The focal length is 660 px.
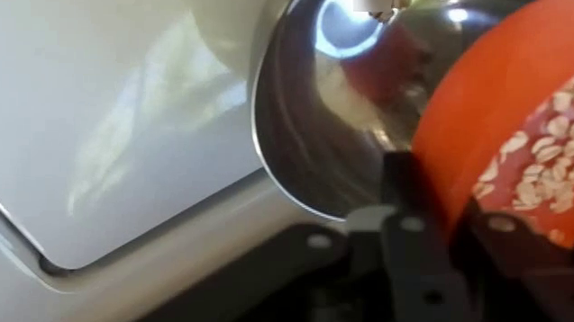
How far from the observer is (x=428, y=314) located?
94 millimetres

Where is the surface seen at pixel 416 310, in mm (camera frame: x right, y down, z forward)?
(18, 21, 95)

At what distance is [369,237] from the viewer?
130mm

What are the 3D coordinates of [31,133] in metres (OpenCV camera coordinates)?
(-0.101, -0.011, 0.262)

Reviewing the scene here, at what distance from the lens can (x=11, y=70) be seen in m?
0.25

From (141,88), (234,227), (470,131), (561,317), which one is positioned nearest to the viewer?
(561,317)

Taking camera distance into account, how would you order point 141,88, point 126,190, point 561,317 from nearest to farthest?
1. point 561,317
2. point 141,88
3. point 126,190

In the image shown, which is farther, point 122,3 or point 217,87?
point 217,87

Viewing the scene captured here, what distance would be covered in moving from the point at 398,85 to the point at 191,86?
0.275ft

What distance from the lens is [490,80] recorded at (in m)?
0.15

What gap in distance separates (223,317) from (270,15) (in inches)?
5.18

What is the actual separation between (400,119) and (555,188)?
0.07 metres

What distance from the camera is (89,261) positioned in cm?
30.2

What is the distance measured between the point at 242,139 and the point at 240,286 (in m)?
0.18

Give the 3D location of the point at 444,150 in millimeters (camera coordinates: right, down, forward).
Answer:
(36, -2, 151)

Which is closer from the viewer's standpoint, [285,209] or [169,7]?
[169,7]

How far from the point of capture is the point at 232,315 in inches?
3.96

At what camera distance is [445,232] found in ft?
0.46

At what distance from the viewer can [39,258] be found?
0.979 feet

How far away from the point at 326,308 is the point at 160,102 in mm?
167

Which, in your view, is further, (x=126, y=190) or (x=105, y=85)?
(x=126, y=190)

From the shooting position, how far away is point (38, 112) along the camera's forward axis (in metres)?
0.26

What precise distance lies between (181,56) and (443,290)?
0.18m
